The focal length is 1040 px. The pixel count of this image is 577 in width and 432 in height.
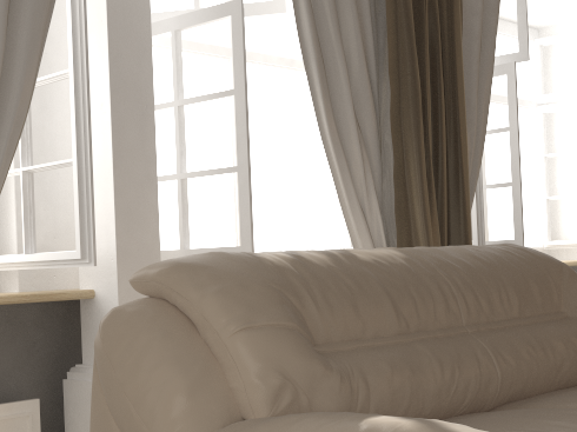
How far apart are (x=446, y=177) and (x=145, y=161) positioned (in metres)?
1.32

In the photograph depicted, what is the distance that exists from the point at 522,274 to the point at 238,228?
1.63 metres

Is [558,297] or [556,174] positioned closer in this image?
[558,297]

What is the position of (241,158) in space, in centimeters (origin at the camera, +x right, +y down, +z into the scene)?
(-16, -20, 365)

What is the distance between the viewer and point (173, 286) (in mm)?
2351

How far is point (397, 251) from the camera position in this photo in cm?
299

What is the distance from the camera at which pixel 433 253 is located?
3.09m

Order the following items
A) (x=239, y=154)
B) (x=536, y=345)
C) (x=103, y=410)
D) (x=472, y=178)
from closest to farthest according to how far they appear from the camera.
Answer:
(x=103, y=410) → (x=536, y=345) → (x=239, y=154) → (x=472, y=178)

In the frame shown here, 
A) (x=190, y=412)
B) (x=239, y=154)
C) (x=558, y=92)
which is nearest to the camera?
(x=190, y=412)

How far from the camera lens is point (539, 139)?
6780 millimetres

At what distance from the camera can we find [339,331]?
2480 millimetres

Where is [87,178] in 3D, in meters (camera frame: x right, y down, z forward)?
(-0.60, -0.11, 3.09)

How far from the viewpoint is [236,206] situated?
4607 millimetres

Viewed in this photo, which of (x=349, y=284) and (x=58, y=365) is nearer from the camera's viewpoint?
(x=349, y=284)

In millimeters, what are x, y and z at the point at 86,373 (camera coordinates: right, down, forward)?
(-679, 531, 3464)

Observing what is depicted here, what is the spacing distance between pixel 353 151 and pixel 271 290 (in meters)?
1.59

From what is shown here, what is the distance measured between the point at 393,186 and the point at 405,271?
1.30 metres

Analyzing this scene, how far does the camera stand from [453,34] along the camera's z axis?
14.1 ft

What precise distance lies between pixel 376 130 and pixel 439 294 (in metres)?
1.24

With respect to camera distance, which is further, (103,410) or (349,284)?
(349,284)

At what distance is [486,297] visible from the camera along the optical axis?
3.03m

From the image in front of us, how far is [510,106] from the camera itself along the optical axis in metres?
5.20

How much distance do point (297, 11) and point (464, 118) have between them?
3.15 ft
